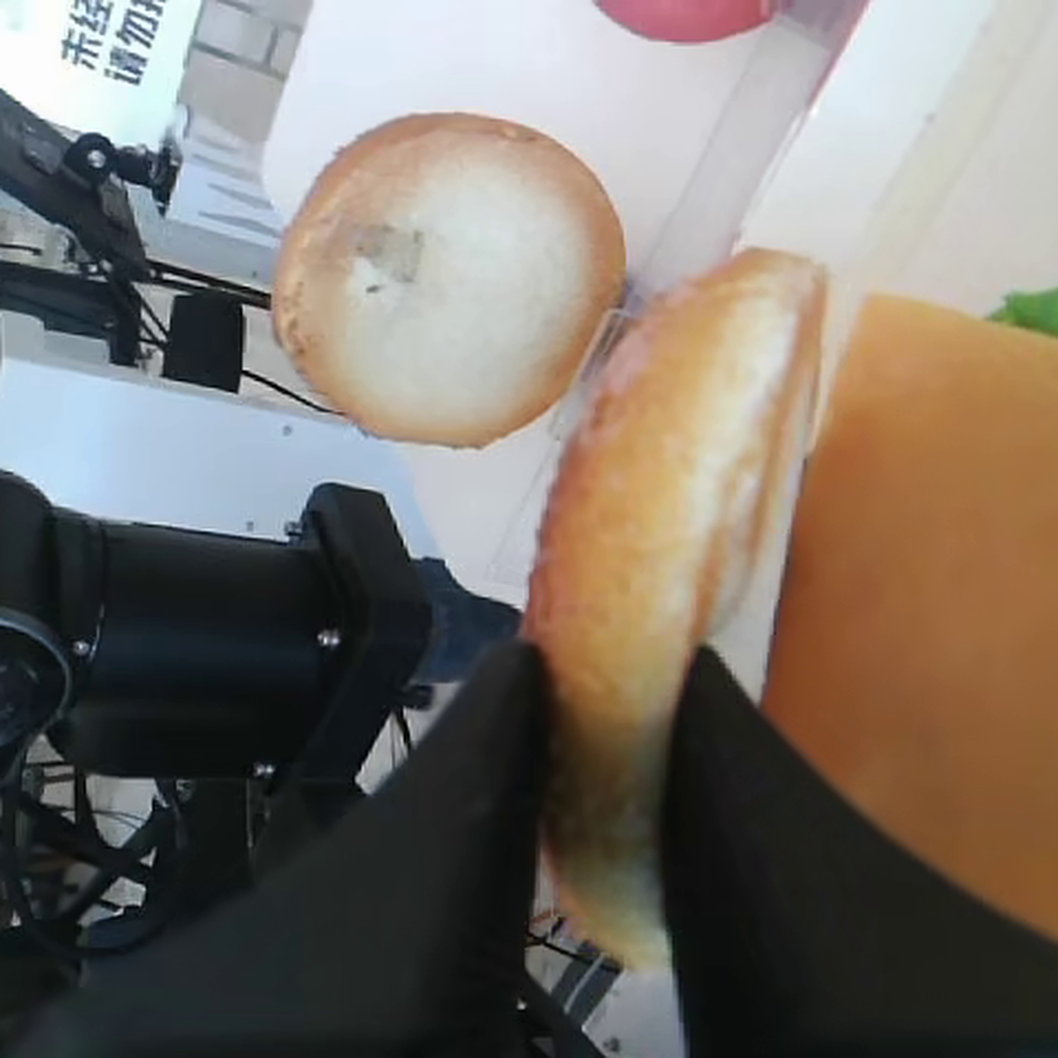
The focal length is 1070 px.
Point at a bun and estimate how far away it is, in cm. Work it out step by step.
Pixel: (450, 270)
Opposite edges: (358, 424), (532, 131)
Size in the image = √((532 − 358)² + (424 − 131)²) = 341 px
Real size ≈ 9.1 cm
Distance = focal length × real size ÷ size in the image = 1070 × 9.1 ÷ 341 = 28.6 cm
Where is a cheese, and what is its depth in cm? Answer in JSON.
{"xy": [1039, 651], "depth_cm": 14.1}
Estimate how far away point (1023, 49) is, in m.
0.220
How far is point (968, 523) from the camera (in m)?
0.154
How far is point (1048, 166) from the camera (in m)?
0.212
